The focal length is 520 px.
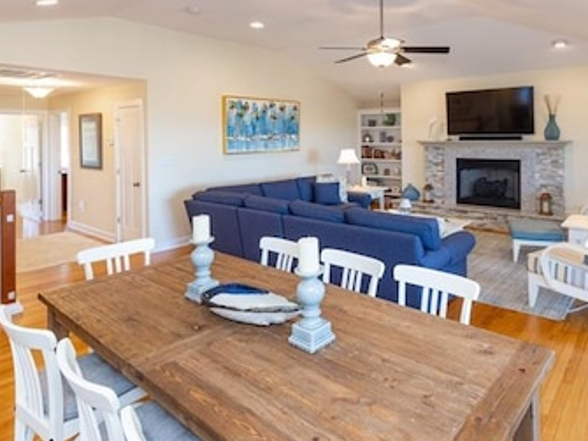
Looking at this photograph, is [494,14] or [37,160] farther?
[37,160]

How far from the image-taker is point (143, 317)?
7.13 feet

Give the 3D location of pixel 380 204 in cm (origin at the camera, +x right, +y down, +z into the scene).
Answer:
(154, -27, 911)

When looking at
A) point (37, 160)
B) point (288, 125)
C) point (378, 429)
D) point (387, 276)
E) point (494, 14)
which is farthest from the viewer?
point (37, 160)

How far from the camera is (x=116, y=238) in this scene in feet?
25.1

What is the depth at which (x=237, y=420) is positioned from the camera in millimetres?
1371

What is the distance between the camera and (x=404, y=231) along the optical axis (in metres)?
4.01

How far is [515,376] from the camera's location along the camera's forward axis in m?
1.51

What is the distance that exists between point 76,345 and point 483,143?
21.4ft

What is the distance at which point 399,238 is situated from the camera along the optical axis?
12.9 feet

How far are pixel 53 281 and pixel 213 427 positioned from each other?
479 centimetres

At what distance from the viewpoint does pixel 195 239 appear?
2.40 metres

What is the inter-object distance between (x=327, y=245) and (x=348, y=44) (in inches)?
163

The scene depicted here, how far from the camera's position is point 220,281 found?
2573 mm

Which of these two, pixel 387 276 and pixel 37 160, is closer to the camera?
pixel 387 276

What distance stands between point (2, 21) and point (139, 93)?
81.8 inches

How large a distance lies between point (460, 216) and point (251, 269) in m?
6.20

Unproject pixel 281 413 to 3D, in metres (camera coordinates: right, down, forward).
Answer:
(-0.03, 0.52, 1.39)

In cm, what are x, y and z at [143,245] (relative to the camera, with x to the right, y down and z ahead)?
(-89, 16, 324)

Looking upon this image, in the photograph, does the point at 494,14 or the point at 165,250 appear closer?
the point at 494,14

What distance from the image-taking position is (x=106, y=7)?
16.1 ft

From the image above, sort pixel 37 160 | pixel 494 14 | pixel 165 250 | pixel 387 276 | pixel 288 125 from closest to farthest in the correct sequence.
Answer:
pixel 387 276 → pixel 494 14 → pixel 165 250 → pixel 288 125 → pixel 37 160

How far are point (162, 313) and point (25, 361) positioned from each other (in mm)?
503
